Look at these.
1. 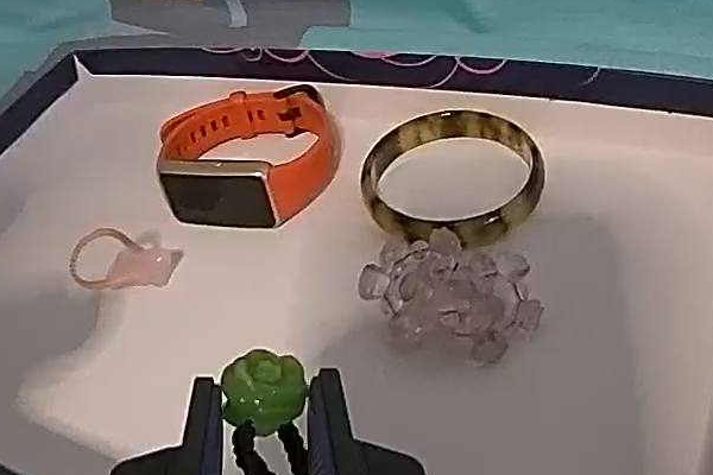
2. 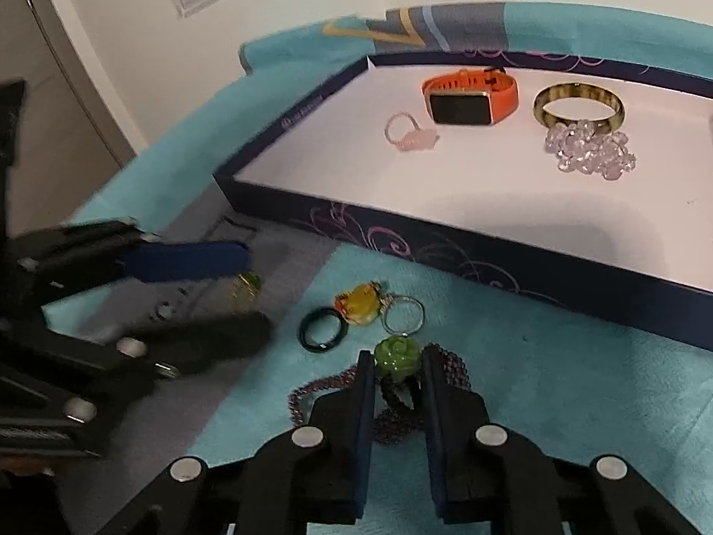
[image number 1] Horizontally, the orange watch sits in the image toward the left.
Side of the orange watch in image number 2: right.
